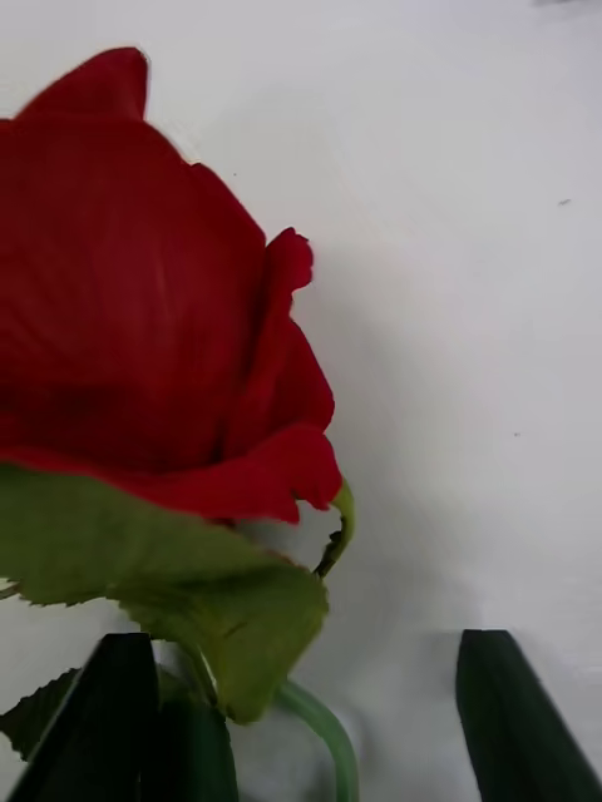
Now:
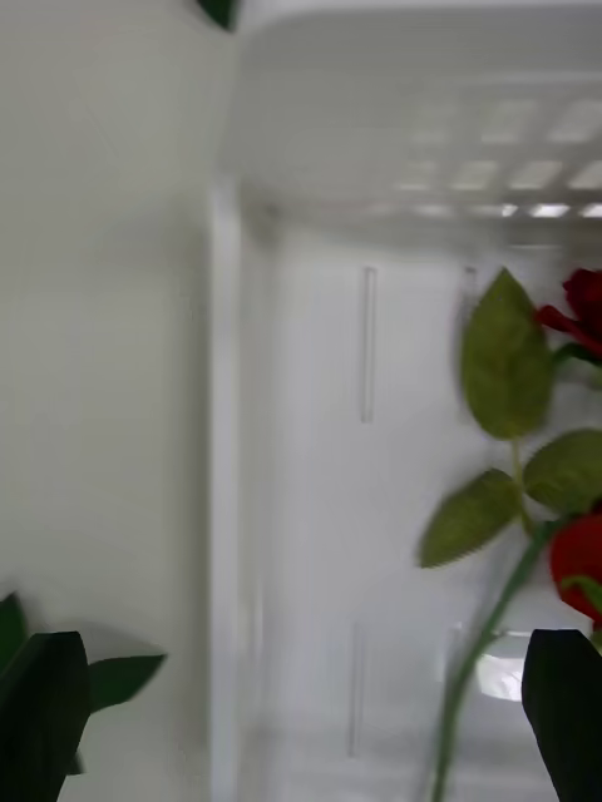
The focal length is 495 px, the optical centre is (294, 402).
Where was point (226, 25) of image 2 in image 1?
out of view
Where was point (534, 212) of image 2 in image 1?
out of view
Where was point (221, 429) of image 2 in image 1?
out of view
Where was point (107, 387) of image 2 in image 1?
out of view
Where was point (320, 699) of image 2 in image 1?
out of view
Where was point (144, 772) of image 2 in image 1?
out of view
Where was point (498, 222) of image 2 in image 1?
out of view
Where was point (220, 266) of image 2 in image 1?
out of view
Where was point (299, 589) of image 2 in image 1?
out of view
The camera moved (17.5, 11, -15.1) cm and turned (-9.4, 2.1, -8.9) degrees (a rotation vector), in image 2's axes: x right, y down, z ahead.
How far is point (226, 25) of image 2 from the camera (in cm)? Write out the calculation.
In image 1: out of view, so can't triangulate
Estimated depth ≈ 24.4 cm
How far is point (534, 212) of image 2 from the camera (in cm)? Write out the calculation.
In image 1: out of view, so can't triangulate
Estimated depth ≈ 22.1 cm
